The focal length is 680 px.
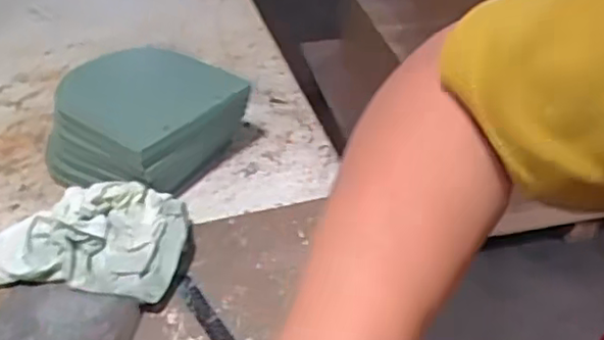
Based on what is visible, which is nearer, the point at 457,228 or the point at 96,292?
the point at 457,228

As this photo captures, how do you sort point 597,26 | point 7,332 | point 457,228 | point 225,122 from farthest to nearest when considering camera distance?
point 225,122 > point 7,332 > point 457,228 > point 597,26

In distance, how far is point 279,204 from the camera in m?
0.664

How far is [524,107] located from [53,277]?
0.445 metres

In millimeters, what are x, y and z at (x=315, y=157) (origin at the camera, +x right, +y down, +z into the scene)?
(15, -13, 722)

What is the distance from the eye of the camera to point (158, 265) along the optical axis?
21.20 inches

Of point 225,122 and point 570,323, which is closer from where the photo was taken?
point 225,122

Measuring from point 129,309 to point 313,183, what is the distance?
24.0 centimetres

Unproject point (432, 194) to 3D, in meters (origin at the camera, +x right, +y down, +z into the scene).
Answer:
(0.055, 0.010, 0.281)

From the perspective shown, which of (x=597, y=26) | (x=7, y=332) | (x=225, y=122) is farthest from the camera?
(x=225, y=122)

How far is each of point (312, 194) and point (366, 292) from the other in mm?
414

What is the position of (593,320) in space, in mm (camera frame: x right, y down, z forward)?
(651, 335, 1476)

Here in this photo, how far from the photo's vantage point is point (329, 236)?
0.288m

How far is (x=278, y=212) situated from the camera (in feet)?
2.091

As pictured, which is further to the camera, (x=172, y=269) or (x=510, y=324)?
(x=510, y=324)

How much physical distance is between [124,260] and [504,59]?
1.236 feet

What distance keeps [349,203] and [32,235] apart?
38.1cm

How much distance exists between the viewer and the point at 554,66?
9.92 inches

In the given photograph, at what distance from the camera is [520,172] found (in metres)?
0.284

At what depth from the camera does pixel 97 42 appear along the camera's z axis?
3.648 feet

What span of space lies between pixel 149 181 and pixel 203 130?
2.88 inches

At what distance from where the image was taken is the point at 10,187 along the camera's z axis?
0.723 m

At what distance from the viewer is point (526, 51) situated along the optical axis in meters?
0.260
